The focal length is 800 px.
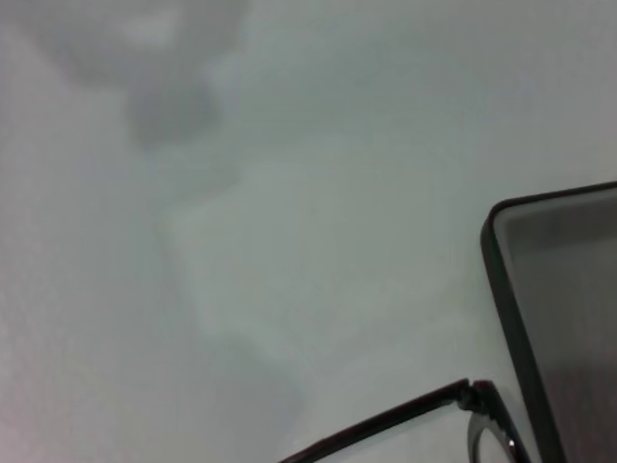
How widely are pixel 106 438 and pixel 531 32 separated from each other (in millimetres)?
174

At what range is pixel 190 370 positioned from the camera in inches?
8.27

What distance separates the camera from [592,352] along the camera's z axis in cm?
20.8

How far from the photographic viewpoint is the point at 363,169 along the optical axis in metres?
0.233

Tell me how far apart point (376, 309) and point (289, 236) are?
3.2 cm

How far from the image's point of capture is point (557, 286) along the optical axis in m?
0.214

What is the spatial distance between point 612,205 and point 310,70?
9.6cm

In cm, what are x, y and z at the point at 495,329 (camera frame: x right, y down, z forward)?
(5.1, 2.7, 21.7)

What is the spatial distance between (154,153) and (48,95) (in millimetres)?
36

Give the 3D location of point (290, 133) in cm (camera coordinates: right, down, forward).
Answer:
(-0.5, -2.9, 23.6)

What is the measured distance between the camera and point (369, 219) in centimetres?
22.7

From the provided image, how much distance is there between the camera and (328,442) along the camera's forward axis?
0.203m

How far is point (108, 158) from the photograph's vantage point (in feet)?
0.758

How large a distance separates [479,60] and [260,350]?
113 millimetres

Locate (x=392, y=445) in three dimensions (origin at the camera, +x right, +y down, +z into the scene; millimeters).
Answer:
(22, 55, 205)

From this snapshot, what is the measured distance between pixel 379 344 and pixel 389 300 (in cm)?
1.3

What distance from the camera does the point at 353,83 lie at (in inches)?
9.56

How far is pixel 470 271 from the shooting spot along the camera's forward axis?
223 mm
